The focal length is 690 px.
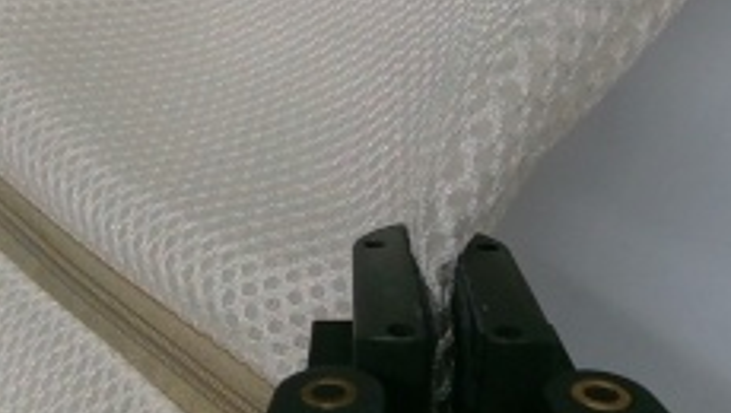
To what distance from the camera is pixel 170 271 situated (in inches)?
6.30

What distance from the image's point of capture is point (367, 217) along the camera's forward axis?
16.2 cm

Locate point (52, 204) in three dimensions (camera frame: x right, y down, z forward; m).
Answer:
(-0.084, 0.000, 0.185)

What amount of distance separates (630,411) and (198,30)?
0.177 metres

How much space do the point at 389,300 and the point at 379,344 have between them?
1.0 cm

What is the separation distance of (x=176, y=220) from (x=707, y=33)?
132 mm

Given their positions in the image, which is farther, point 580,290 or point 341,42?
point 341,42

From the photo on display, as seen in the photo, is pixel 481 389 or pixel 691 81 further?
pixel 691 81

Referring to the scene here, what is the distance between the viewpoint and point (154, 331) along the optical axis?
0.528 feet

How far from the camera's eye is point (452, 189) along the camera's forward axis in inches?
4.24

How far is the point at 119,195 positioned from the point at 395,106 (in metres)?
0.074

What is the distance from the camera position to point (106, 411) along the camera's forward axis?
0.517 ft

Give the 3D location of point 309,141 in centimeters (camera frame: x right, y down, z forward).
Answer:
(-1.4, -1.7, 18.2)

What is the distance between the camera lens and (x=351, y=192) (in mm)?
168

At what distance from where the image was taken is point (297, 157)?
0.589 ft

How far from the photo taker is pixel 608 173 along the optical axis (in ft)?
0.499

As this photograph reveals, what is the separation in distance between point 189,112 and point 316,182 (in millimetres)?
46

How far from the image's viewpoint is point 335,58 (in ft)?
0.633

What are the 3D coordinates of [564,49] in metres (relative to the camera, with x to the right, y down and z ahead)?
(0.031, -0.024, 0.109)

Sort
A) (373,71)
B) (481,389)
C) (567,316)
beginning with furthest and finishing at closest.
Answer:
1. (373,71)
2. (567,316)
3. (481,389)

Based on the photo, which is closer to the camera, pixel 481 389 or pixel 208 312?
pixel 481 389

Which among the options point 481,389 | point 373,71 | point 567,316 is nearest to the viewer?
point 481,389

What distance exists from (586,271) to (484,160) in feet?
0.163
